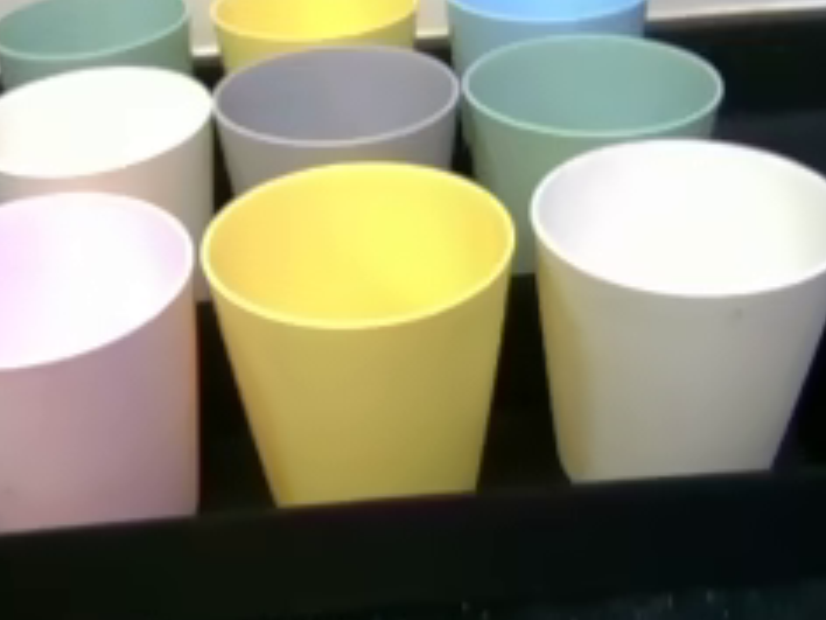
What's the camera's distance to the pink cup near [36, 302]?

30.2 cm

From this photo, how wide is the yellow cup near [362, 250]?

6.1 cm

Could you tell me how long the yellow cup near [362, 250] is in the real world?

8.6 cm

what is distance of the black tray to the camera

27.3 cm

